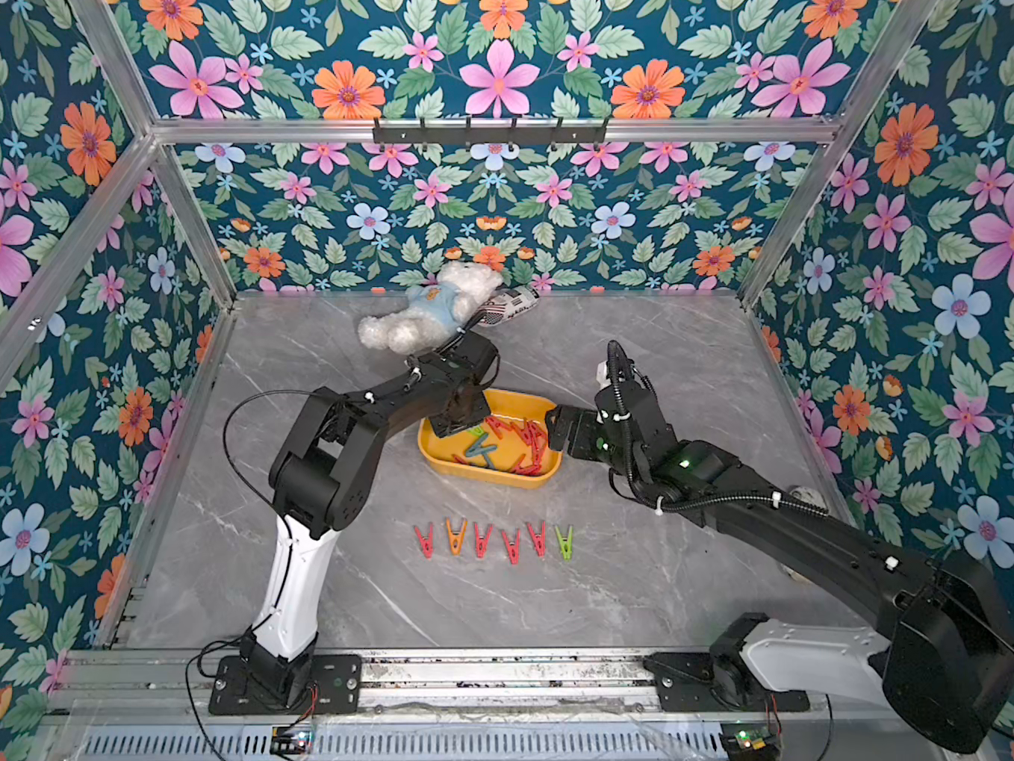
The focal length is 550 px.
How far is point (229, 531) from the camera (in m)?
0.893
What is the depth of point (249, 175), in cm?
103.0
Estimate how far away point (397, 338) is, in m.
0.993
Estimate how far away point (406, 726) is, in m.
0.725
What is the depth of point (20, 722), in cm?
69.9
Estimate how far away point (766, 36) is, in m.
0.846
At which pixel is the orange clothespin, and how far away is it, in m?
(455, 539), 0.873 m
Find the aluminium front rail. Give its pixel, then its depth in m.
(118, 685), 0.765 m
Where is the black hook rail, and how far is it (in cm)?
(422, 136), 93.9 cm
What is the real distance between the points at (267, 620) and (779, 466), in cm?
86.4
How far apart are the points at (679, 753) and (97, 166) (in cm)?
117.4
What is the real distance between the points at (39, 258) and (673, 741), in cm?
105.5
